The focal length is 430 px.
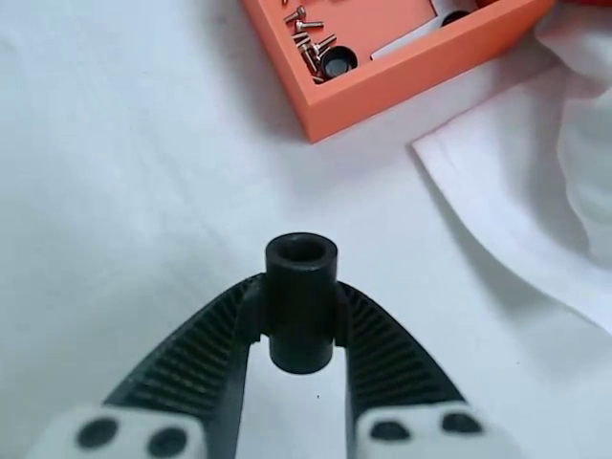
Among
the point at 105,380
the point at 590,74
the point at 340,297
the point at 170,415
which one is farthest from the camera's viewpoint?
the point at 105,380

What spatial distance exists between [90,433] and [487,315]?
0.16 metres

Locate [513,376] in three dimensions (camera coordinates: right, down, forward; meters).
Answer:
(0.085, 0.063, 0.185)

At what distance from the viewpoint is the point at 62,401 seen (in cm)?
18.9

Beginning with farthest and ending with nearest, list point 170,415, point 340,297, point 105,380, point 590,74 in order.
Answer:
point 105,380, point 590,74, point 340,297, point 170,415

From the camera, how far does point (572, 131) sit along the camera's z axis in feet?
0.54

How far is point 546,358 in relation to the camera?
18.5 cm

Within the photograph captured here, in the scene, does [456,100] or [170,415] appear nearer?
[170,415]

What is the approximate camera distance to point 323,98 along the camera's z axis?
0.14 m

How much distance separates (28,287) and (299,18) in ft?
0.56

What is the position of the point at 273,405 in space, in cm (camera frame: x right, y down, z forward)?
(-1.8, 7.6, 18.6)

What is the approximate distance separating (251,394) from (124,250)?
8.5cm

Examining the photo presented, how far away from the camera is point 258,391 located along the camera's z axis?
187 mm

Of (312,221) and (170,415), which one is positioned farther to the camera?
(312,221)

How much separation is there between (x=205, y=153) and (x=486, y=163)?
0.13 metres

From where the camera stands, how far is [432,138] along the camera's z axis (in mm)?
192

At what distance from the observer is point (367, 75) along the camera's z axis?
144mm

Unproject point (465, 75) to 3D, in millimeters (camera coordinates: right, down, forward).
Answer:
(68, -70, 196)

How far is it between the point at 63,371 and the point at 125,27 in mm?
158

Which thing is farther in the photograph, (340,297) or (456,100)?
(456,100)

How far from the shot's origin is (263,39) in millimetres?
188

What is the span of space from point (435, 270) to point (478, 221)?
1.10 inches

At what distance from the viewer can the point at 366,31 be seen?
7.64 inches
